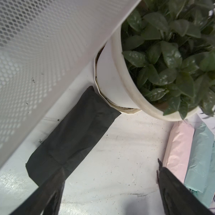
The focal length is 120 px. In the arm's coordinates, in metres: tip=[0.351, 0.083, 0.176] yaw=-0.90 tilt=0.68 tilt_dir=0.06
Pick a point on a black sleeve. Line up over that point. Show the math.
Black sleeve: at (73, 133)
Going straight down, the gripper lands at: (83, 143)
Error right in the picture ≈ -0.018 m
Error up in the picture ≈ 0.016 m
Picture right, in the arm's axes = (cos(yaw), sin(yaw)) = (cos(-0.90), sin(-0.90)) = (0.622, -0.783)
Picture up, in the arm's axes = (-sin(yaw), cos(yaw)) = (0.783, 0.622)
Move = error right · picture right + error up · picture up = -0.018 · (0.622, -0.783) + 0.016 · (0.783, 0.622) = (0.001, 0.024) m
Goal = tip + move = (0.351, 0.083) + (0.001, 0.024) = (0.352, 0.107) m
Length of the move = √(0.001² + 0.024²) = 0.024 m
Lined up to begin with (within 0.02 m)? 0.024 ≥ 0.02, so no
